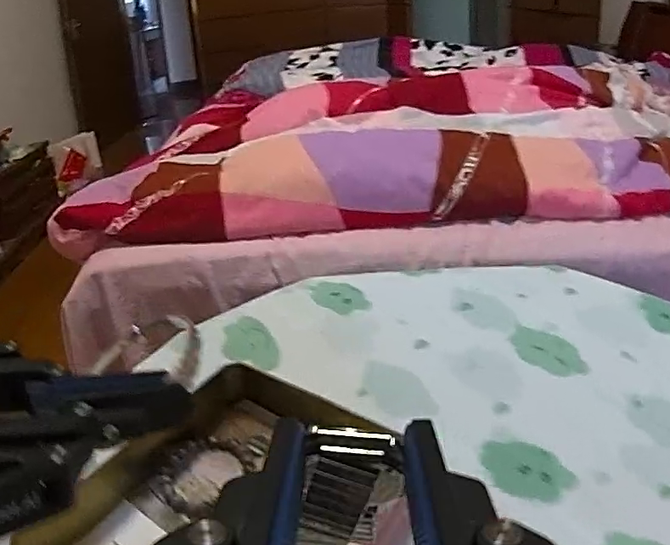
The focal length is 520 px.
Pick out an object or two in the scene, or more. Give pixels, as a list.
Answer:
- metal watch band [339, 489]

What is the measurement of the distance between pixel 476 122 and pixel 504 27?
235.6 cm

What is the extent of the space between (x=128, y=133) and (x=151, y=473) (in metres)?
3.943

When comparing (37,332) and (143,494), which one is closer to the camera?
(143,494)

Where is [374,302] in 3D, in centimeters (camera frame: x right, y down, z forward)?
(3.5, 2.6, 46.2)

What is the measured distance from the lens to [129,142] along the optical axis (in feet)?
11.625

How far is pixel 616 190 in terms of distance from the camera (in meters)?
0.931

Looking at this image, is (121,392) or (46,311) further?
(46,311)

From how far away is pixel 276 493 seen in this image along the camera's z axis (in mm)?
90

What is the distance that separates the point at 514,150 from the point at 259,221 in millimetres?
506

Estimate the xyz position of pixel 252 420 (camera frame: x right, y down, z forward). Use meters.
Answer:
(-0.057, 0.101, 0.345)

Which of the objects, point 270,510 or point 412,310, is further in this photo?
point 412,310

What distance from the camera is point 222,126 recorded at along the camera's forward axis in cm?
130.0

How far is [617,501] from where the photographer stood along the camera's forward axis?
26.3 cm

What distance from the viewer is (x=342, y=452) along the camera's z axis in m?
0.123

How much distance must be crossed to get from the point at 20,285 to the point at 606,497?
206.0 cm

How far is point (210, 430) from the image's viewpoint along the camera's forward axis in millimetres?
336

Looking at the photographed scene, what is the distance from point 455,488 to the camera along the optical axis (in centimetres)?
8.9
